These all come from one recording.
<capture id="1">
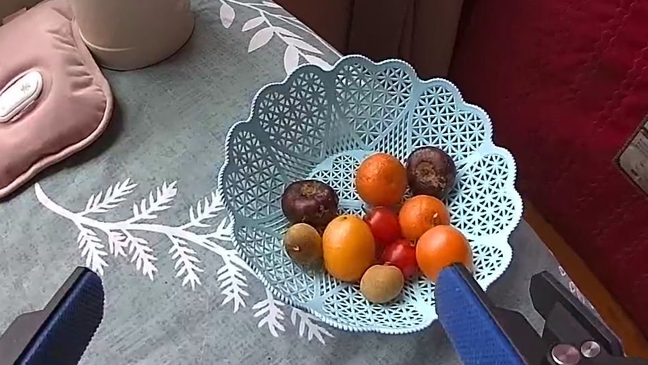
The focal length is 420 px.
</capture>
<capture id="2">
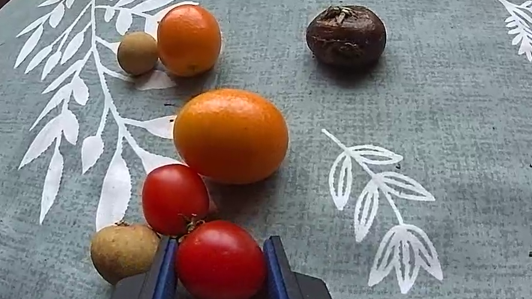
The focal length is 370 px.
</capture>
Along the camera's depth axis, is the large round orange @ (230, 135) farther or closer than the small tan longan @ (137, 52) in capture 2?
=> Closer.
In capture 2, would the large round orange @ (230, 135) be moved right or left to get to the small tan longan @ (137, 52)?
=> Left.
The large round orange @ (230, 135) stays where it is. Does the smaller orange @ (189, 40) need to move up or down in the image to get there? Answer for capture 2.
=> Down.
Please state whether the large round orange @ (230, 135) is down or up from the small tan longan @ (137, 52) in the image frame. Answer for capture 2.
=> Down.
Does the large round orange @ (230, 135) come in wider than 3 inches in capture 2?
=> No.
